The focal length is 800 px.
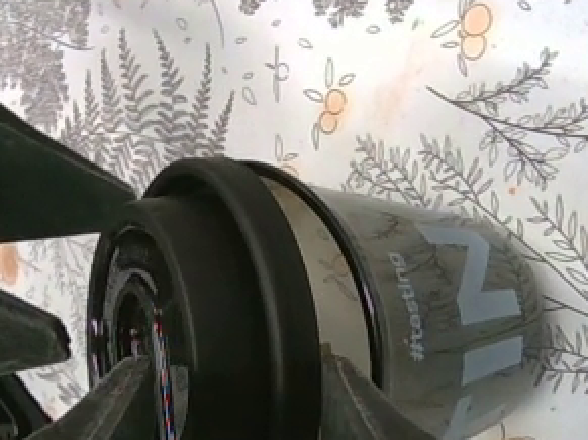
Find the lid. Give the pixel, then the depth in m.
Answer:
(243, 348), 0.145 m

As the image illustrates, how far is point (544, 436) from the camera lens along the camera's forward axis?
0.754 ft

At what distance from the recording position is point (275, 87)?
1.033 ft

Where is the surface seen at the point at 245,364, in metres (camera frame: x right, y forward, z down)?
(-0.009, 0.144, 0.027)

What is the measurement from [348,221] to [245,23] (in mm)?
181

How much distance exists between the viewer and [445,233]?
7.89 inches

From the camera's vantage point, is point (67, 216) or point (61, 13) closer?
point (67, 216)

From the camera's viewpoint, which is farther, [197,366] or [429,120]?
[429,120]

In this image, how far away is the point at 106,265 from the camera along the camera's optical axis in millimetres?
179

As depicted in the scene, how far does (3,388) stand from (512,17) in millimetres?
400

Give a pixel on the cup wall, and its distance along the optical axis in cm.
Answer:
[425,313], 17.0 cm

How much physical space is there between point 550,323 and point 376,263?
88 millimetres

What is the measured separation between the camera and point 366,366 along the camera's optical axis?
6.08 inches

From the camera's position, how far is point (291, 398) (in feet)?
0.474

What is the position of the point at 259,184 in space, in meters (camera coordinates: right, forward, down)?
(-0.007, 0.161, -0.007)

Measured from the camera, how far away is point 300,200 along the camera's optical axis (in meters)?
0.170

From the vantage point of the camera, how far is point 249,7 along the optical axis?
0.326 m

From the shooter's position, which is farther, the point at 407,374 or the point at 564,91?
the point at 564,91

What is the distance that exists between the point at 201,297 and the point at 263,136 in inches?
7.08
